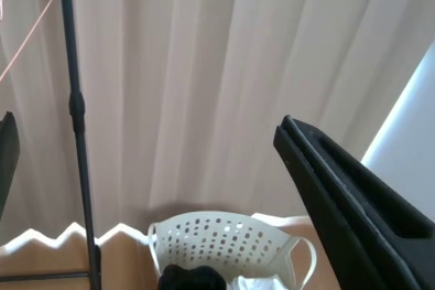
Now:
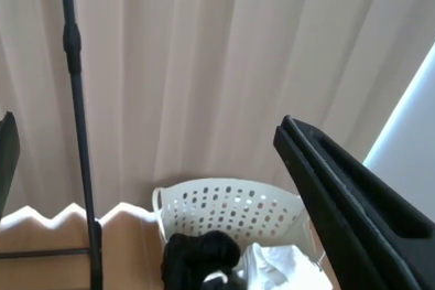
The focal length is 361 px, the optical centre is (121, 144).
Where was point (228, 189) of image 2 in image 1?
[218, 220]
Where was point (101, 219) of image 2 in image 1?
[101, 240]
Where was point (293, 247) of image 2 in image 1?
[275, 280]
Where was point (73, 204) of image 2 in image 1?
[74, 223]
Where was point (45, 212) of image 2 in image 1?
[48, 232]
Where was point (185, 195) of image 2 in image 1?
[178, 226]
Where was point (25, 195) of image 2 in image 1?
[28, 216]
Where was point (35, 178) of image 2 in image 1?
[39, 206]
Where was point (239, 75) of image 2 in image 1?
[229, 117]
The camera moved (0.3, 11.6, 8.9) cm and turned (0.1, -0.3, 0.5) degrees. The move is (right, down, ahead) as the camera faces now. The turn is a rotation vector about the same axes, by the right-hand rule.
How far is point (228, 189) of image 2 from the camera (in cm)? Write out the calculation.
Match in image 1: (218, 220)
Lens distortion: small
Corrected for the turn = (218, 220) rotated by (-0.1, 0.3, -0.5) degrees = (221, 220)
Disparity in y = 220 - 189 = 31 px
Pixels from centre = 220 - 144 = 76 px
Depth = (focal length * move down - pixels from centre * move ahead) / disparity = (361 * 11.6 - 76 * 8.9) / 31 = (4187.6 - 676.4) / 31 = 3511.2 / 31 = 113.3 cm
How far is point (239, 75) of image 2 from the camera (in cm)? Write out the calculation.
Match in image 1: (229, 117)
Lens distortion: small
Corrected for the turn = (229, 117) rotated by (-0.1, 0.3, -0.5) degrees = (231, 117)
Disparity in y = 117 - 75 = 42 px
Pixels from centre = 117 - 144 = -27 px
Depth = (focal length * move down - pixels from centre * move ahead) / disparity = (361 * 11.6 - (-27) * 8.9) / 42 = (4187.6 - (-240.3)) / 42 = 4427.9 / 42 = 105.4 cm
